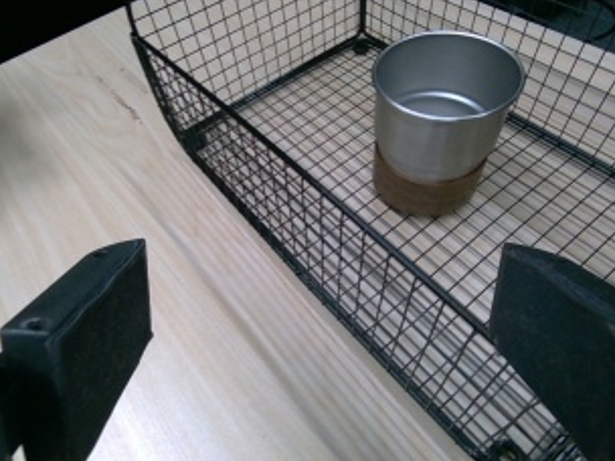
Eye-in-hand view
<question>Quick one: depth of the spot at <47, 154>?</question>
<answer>0.365 m.</answer>
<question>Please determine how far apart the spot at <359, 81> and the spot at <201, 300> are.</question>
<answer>0.233 m.</answer>
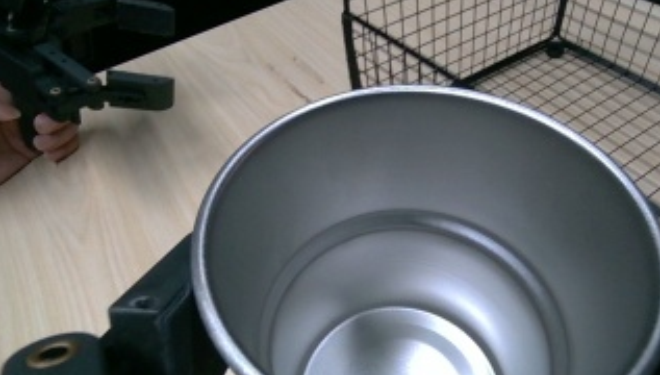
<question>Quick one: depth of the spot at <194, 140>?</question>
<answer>0.381 m.</answer>
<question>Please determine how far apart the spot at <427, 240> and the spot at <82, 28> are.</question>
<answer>0.345 m.</answer>
